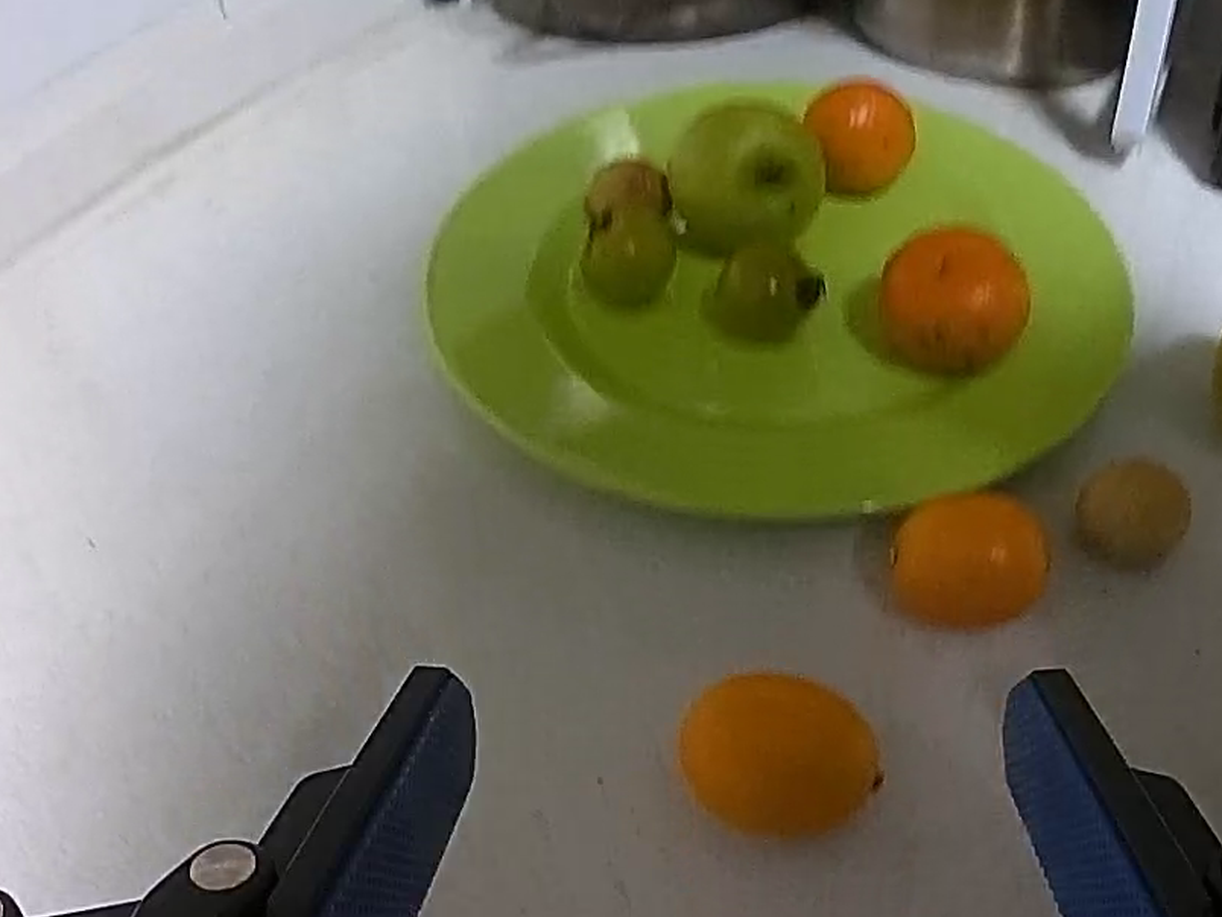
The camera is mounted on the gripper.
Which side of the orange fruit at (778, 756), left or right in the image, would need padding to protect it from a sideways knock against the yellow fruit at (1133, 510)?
right
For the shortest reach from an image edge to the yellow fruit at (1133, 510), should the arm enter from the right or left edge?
right
